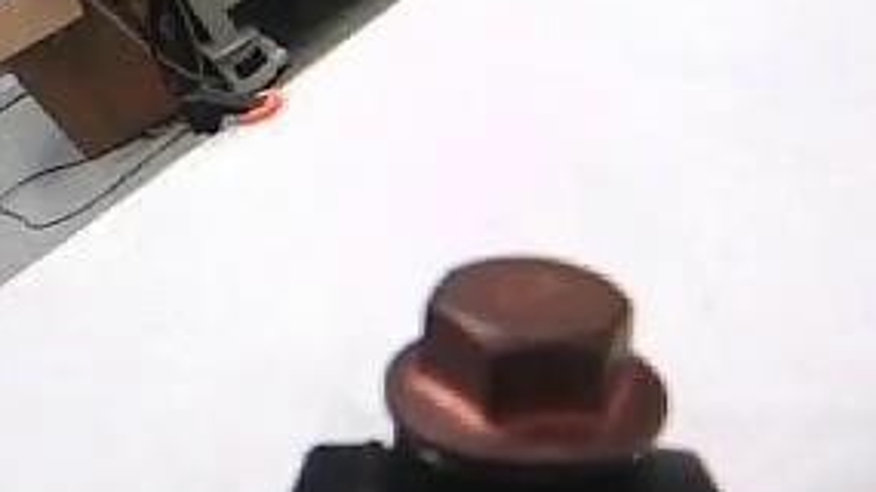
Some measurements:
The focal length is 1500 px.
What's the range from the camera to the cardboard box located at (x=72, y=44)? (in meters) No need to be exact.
about 2.4 meters
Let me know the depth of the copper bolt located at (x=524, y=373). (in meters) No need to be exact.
about 0.1 meters
